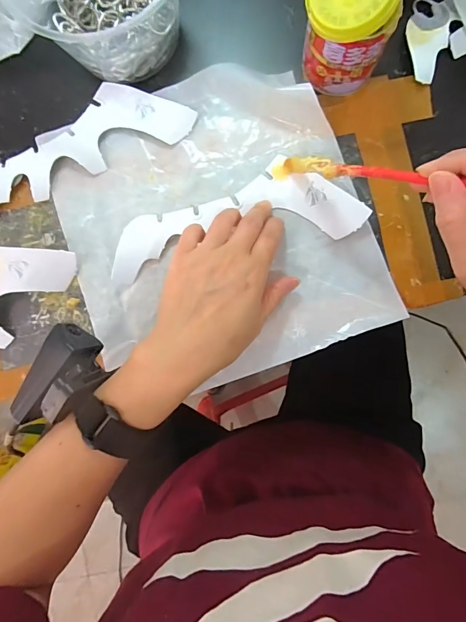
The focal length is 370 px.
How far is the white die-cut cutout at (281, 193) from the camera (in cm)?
32.8
